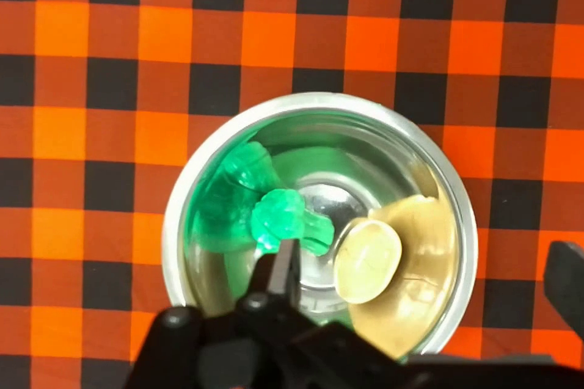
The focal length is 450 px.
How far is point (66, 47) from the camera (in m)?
0.356
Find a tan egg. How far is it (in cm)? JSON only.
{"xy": [369, 246], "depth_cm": 32.1}
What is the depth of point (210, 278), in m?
0.322
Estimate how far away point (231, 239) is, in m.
0.345
